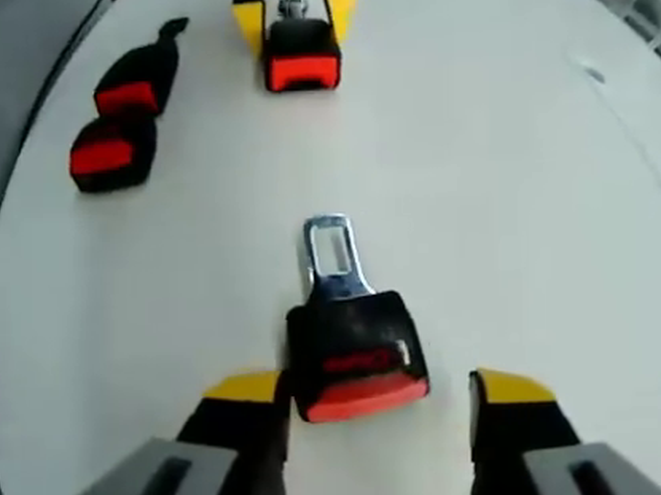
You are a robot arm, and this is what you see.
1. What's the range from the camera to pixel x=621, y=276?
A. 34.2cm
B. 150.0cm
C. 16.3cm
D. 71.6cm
C
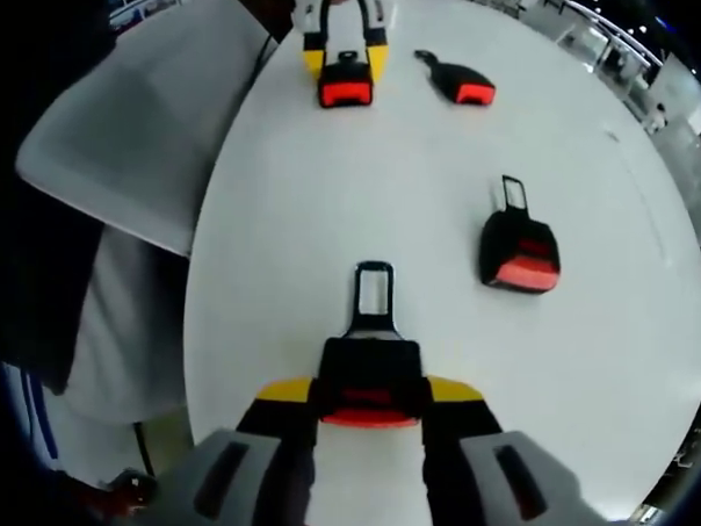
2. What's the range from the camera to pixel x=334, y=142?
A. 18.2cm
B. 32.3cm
A
